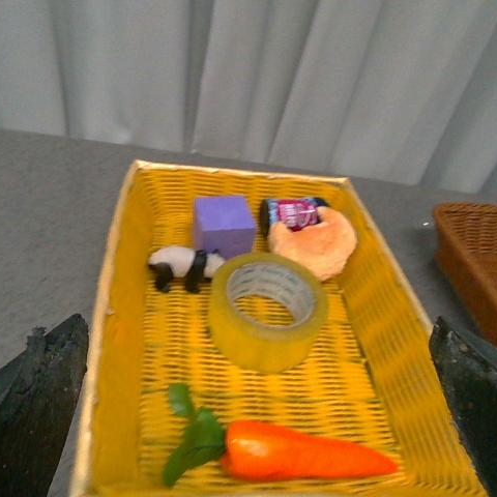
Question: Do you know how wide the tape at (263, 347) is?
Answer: Approx. 100 mm

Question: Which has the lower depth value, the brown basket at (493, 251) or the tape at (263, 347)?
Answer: The tape

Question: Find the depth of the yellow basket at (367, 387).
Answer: Approx. 377 mm

